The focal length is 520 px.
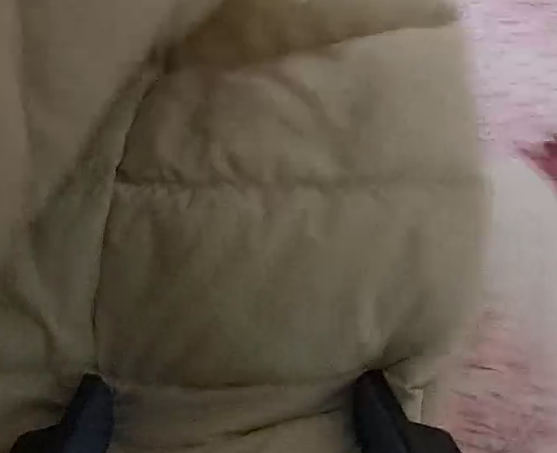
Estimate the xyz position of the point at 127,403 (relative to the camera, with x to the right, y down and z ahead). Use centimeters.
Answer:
(-3.4, 4.0, 10.8)

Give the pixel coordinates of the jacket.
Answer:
(278,216)

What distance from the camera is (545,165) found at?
0.195 m

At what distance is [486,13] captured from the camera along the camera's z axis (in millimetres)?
240

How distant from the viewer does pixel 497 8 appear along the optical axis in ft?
0.792

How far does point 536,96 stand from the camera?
21.0 cm

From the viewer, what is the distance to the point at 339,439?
4.20 inches

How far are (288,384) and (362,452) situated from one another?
0.075 ft

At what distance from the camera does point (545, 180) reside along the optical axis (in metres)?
0.192

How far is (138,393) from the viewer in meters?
0.108

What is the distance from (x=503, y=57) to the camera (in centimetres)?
22.3

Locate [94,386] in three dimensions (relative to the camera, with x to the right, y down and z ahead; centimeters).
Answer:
(-4.0, 3.5, 10.4)

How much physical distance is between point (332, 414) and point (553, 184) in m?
0.142
